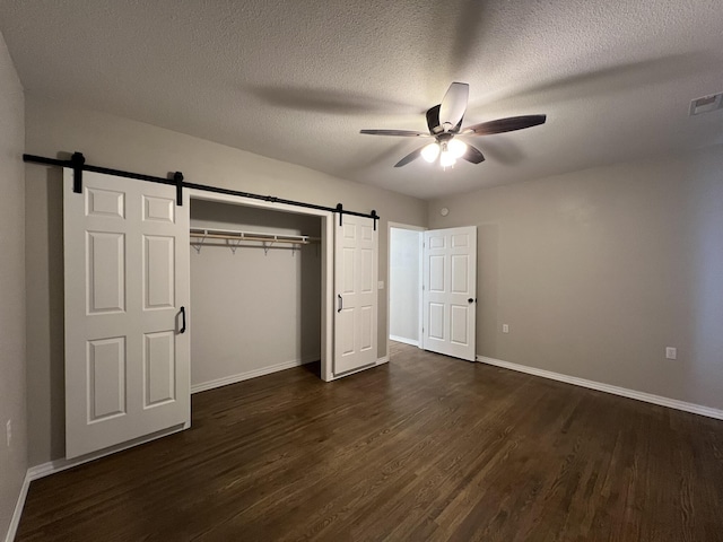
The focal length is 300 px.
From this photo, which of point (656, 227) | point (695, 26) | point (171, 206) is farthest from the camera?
point (656, 227)

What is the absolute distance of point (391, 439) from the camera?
97.3 inches

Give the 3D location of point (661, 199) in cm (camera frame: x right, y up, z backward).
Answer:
(316, 76, -312)

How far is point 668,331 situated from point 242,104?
458cm

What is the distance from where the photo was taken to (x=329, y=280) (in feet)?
12.1

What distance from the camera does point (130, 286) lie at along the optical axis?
2289 millimetres

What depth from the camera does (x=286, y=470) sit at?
2.10m

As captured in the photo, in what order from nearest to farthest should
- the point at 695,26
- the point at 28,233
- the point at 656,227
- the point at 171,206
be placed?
the point at 695,26 → the point at 28,233 → the point at 171,206 → the point at 656,227

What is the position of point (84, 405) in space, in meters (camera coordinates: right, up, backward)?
(-1.99, -0.97, -2.13)

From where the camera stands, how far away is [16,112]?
5.88 ft

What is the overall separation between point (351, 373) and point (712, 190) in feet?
14.1

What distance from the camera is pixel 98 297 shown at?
2.17 m

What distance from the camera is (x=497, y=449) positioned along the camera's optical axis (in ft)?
7.65

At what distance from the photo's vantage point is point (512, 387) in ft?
11.6

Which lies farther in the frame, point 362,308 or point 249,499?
point 362,308

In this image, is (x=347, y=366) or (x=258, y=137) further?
(x=347, y=366)

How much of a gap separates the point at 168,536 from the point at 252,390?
186 centimetres

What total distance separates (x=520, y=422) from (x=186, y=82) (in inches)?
149

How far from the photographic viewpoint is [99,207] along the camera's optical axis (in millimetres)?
2168

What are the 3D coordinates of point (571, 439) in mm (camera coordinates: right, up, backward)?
(1750, -1411, -2471)

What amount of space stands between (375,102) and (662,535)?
3.10m

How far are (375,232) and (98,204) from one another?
2935 millimetres

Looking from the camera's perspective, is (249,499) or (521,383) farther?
(521,383)
